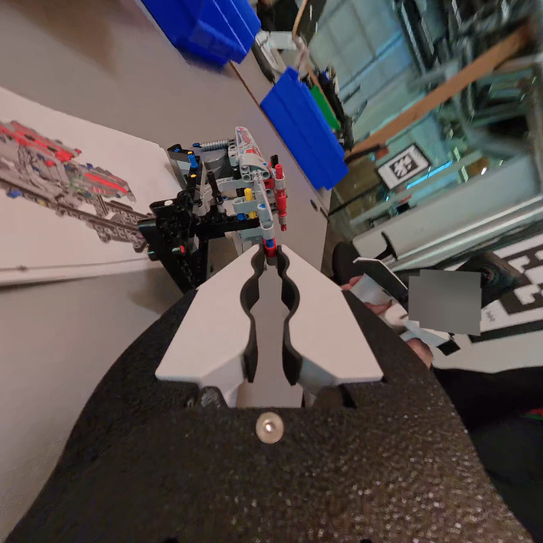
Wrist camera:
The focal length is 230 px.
Q1. What's the spatial distance between the surface at (x=93, y=239) and the surface at (x=451, y=200)? [metres] Round it. Format: JSON
A1. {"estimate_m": 4.3}

Q2. Which is nearer to the camera, would you say: the surface at (x=93, y=264) or the surface at (x=469, y=181)? Format: JSON
A2. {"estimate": "surface at (x=93, y=264)"}

Q3. What's the distance between the surface at (x=469, y=181) and the surface at (x=93, y=264)? [metres] Round it. Format: JSON
A3. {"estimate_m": 4.4}

Q4. Which is more close to camera, the surface at (x=93, y=239) or the surface at (x=451, y=200)? Format: JSON
A4. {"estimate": "surface at (x=93, y=239)"}

Q5. the camera and the surface at (x=333, y=239) more than 2 metres apart? Format: JSON
A5. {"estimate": true}

Q6. Report the depth value at the surface at (x=285, y=237). [metres] Round it. Format: JSON
A6. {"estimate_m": 0.4}

Q7. Camera distance of the surface at (x=439, y=191)? [metres] Round it. Format: JSON
A7. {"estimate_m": 4.2}

